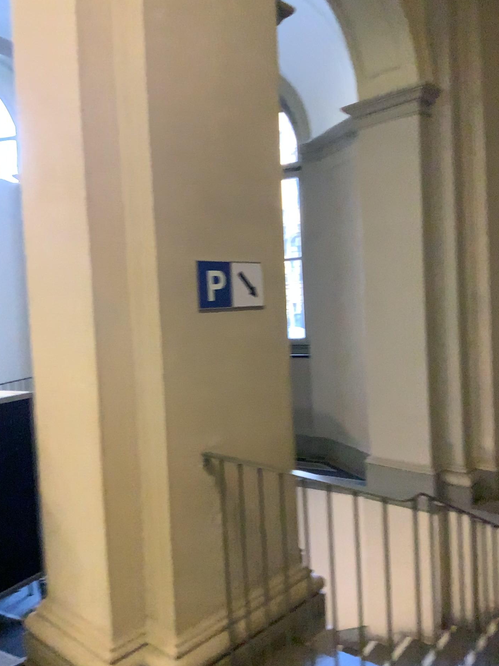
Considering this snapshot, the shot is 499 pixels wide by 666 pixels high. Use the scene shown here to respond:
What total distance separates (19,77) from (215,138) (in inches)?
35.4

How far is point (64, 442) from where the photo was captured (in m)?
2.39

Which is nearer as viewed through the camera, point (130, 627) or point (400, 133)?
point (130, 627)

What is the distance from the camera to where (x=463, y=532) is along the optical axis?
4333 mm

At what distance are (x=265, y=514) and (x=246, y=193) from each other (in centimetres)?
156

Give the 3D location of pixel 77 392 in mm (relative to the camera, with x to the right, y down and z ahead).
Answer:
(-702, 242, 2302)

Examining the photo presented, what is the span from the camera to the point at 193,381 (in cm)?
244

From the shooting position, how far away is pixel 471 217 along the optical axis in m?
4.42

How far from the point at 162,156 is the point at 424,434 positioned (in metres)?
3.25

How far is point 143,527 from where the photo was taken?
236cm

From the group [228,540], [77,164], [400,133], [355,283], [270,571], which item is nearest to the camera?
[77,164]

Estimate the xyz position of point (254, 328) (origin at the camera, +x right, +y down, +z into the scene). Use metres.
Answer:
(0.03, -0.02, 2.73)

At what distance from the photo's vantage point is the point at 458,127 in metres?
4.39

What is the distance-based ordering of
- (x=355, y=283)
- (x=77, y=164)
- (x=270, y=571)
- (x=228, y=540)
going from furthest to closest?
(x=355, y=283)
(x=270, y=571)
(x=228, y=540)
(x=77, y=164)

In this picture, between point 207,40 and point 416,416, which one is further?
point 416,416

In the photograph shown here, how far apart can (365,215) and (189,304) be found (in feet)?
8.76

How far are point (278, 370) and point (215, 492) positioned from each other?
68 centimetres

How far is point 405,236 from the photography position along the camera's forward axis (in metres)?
4.42

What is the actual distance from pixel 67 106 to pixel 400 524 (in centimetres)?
389

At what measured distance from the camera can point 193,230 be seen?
7.95 ft

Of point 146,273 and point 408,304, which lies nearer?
point 146,273

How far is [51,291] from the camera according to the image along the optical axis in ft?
7.86

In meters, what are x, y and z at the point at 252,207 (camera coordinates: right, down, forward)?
(0.01, -0.61, 2.70)
